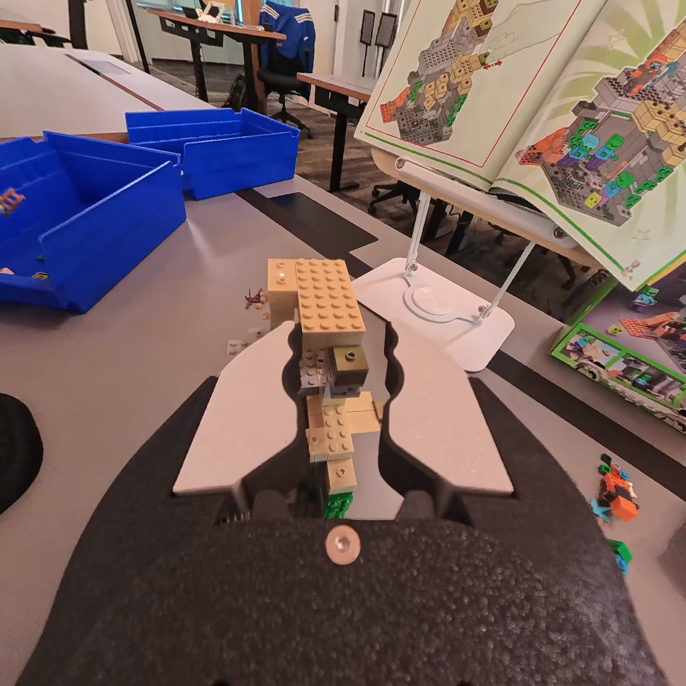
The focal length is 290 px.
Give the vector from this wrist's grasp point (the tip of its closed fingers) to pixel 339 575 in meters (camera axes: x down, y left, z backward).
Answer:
(0.046, 0.001, 0.098)

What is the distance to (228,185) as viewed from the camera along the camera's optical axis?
0.604 metres

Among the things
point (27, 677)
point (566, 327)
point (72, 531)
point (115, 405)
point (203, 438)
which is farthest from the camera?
point (566, 327)

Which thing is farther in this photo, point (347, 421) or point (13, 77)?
point (13, 77)

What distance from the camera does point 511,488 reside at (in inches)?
2.44

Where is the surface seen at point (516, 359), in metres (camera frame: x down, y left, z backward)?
(0.022, -0.234, -0.388)

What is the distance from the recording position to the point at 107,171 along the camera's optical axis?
477 mm

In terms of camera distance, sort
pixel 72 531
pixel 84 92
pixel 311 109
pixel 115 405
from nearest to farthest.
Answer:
1. pixel 72 531
2. pixel 115 405
3. pixel 84 92
4. pixel 311 109

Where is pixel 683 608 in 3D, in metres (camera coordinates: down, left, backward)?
(0.206, -0.264, -0.223)

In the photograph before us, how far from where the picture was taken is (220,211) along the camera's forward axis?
1.840ft

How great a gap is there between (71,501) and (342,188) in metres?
2.843

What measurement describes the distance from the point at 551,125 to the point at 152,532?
347 mm

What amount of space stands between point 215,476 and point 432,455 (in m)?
0.050

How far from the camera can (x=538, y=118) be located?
251mm

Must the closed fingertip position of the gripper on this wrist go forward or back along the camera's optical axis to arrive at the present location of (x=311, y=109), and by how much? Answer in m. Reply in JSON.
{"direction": "forward", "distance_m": 4.593}

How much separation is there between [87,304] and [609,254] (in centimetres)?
53.1

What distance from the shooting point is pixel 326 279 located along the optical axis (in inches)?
5.91

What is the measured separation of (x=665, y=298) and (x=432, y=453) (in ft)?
1.311

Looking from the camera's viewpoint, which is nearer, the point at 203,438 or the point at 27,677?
the point at 27,677

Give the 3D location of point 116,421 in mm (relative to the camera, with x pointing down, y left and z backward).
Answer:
(72, 207, -263)

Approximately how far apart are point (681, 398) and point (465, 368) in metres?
0.234

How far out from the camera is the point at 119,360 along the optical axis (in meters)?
0.307

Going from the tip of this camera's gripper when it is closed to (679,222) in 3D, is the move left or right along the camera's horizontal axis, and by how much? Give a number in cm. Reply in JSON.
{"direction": "right", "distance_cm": 25.4}

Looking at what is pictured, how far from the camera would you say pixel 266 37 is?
254.7 centimetres

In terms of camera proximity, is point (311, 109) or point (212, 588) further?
point (311, 109)

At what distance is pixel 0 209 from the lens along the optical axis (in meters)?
0.281

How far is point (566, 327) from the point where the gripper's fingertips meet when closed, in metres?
0.410
